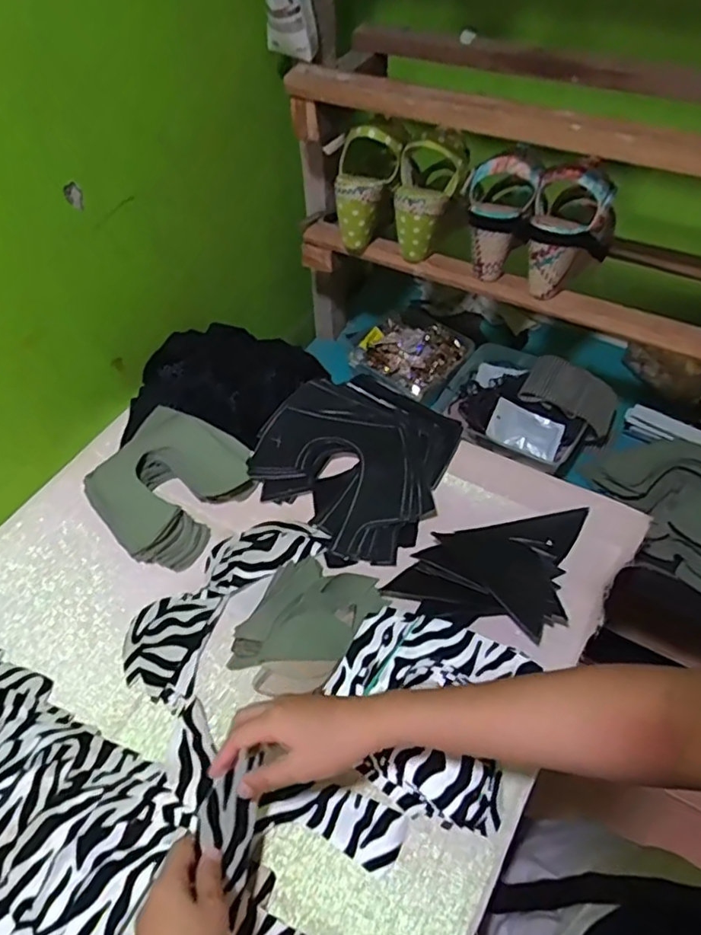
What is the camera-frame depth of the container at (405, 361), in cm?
96.8
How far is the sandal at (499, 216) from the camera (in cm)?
71.5
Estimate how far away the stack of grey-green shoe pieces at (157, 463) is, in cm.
68.8
